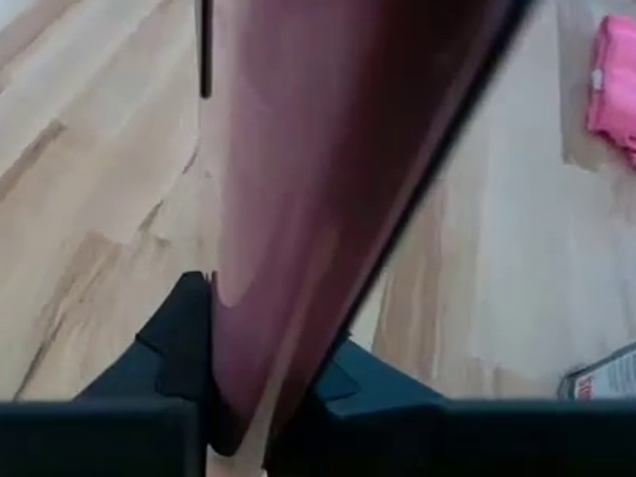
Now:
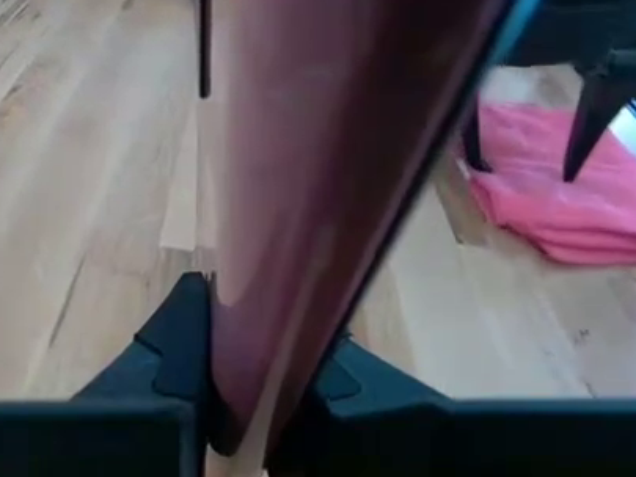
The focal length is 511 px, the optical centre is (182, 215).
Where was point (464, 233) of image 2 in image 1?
[573, 152]
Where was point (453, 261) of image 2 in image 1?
[552, 176]
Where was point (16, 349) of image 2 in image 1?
[159, 169]
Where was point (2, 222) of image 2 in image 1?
[159, 83]
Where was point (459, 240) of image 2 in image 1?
[566, 160]
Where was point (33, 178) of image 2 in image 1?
[187, 54]
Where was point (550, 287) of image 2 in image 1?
out of view
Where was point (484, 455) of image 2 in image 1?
on the gripper
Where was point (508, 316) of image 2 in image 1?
[591, 229]
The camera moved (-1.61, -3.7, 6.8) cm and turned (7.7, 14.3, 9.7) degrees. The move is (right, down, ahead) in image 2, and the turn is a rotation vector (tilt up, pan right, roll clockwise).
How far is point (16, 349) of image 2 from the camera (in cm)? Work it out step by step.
Same point in image 1: (159, 169)
Lens distortion: small
Corrected for the turn = (159, 169) rotated by (-7.7, -14.3, -9.7) degrees = (26, 253)
Shift in y = 253 − 349 = -96 px
Pixels from centre = 253 − 215 = 38 px
Depth = (focal length × move down − pixels from centre × move ahead) / shift = (511 × (-3.7) − 38 × 6.8) / (-96) = (-1890.7 − 258.4) / (-96) = -2149.1 / (-96) = 22.4 cm
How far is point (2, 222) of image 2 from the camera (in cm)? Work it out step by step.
Same point in image 1: (159, 83)
Lens distortion: small
Corrected for the turn = (159, 83) rotated by (-7.7, -14.3, -9.7) degrees = (13, 167)
Shift in y = 167 − 222 = -55 px
Pixels from centre = 167 − 215 = -48 px
Depth = (focal length × move down − pixels from centre × move ahead) / shift = (511 × (-3.7) − (-48) × 6.8) / (-55) = (-1890.7 − (-326.4)) / (-55) = -1564.3 / (-55) = 28.4 cm
